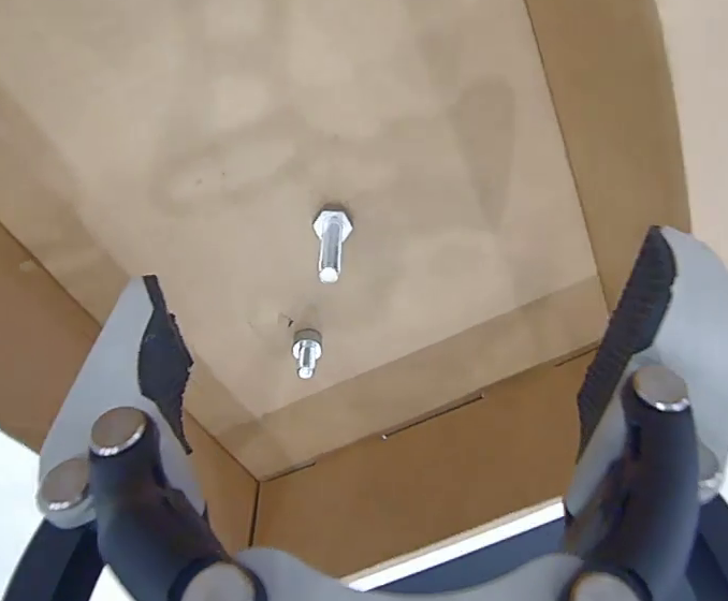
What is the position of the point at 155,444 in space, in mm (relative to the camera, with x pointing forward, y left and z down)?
(87, 34, 23)

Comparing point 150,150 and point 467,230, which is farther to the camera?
point 467,230

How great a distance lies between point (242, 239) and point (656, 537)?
17.4cm

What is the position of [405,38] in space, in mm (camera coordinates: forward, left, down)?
(164, -11, -87)

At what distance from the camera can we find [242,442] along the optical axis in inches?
10.65

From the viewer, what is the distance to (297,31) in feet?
0.53

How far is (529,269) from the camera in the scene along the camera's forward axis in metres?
0.22

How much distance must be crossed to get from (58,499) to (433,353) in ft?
0.57

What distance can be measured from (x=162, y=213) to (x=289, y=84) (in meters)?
0.07

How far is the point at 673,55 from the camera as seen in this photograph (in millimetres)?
109

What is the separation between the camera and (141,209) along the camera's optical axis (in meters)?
0.20

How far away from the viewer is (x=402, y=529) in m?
0.23

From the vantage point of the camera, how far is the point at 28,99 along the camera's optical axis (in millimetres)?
172

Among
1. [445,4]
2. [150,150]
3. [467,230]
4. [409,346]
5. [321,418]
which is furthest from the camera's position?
[321,418]

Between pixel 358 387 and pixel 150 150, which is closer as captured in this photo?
pixel 150 150

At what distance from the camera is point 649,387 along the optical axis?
0.08 meters

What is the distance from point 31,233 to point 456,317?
0.17 metres

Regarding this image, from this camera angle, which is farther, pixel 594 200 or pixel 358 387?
pixel 358 387

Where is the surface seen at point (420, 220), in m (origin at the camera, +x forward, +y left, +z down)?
(0.203, -0.020, -0.032)

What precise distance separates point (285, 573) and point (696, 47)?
0.14 metres

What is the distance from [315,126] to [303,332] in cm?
9.2

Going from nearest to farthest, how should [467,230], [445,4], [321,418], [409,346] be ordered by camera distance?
[445,4], [467,230], [409,346], [321,418]

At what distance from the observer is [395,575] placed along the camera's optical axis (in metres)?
0.23
